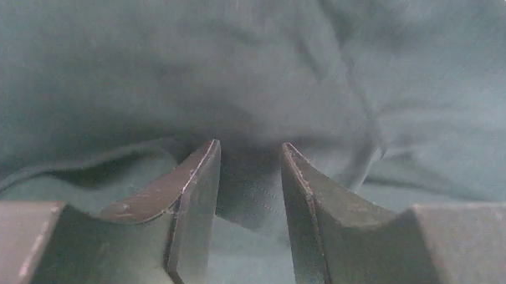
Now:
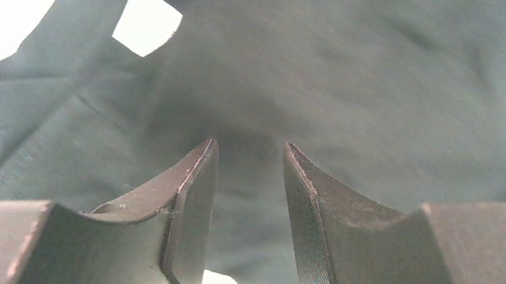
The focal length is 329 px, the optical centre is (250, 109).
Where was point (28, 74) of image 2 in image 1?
out of view
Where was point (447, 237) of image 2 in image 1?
on the gripper
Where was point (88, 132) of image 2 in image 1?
out of view
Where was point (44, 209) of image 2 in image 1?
on the gripper
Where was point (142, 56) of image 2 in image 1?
out of view
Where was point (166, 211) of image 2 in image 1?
on the gripper
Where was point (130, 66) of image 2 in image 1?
out of view
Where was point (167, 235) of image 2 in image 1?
on the gripper
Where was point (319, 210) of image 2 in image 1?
on the gripper
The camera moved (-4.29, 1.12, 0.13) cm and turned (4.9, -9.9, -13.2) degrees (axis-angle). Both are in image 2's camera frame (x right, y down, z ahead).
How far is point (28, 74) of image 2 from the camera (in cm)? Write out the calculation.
Same point in image 1: out of view, so can't triangulate
Depth ≈ 16.9 cm
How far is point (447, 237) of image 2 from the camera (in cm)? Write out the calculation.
Same point in image 1: it moves with the camera, so can't triangulate
Depth ≈ 3.2 cm
